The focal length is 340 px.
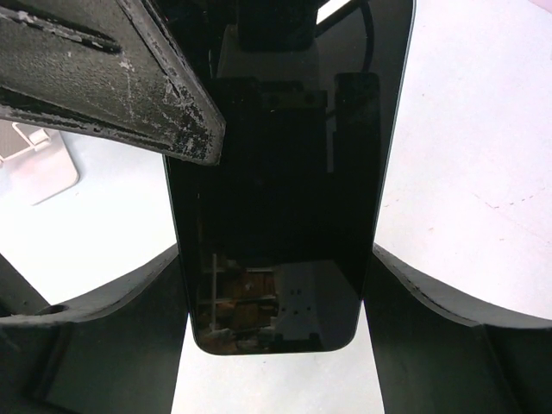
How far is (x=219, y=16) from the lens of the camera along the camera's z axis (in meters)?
0.089

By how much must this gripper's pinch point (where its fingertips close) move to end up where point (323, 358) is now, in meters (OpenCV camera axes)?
(0.045, 0.131, 0.184)

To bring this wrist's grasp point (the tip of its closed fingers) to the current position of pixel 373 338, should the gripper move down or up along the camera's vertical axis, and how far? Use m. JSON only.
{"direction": "down", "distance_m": 0.031}

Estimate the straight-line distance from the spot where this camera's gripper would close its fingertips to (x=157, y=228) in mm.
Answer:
255

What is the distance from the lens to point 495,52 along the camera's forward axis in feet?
1.461

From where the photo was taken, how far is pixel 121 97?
0.285 ft

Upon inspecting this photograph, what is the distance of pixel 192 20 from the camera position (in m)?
0.089

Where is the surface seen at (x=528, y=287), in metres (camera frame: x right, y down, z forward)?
(0.265, 0.083, 0.356)

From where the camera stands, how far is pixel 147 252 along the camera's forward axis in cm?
36.0

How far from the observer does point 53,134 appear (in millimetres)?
389

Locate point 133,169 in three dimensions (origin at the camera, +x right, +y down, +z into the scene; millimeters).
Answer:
(-169, -46, 386)

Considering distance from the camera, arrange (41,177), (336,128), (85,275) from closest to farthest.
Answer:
(336,128) → (85,275) → (41,177)

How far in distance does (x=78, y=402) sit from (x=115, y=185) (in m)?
0.352

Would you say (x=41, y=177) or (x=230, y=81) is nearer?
(x=230, y=81)

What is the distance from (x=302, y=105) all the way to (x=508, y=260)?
0.369m

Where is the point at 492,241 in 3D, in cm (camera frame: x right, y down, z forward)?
(23.6, 3.5, 37.0)

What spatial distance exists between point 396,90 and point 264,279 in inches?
3.09

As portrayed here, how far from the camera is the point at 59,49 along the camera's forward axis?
0.262 ft

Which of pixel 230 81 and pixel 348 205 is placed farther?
pixel 348 205

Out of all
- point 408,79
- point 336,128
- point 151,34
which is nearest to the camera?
point 151,34

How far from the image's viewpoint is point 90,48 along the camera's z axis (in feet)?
0.267

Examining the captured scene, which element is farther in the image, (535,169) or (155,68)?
(535,169)

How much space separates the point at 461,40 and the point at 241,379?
49.9 centimetres

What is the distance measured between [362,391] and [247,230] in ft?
0.929

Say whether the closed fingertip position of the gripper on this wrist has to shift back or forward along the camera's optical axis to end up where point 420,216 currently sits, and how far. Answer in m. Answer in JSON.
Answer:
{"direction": "forward", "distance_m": 0.228}

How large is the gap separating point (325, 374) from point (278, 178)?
11.11 inches

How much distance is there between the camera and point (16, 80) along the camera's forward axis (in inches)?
3.13
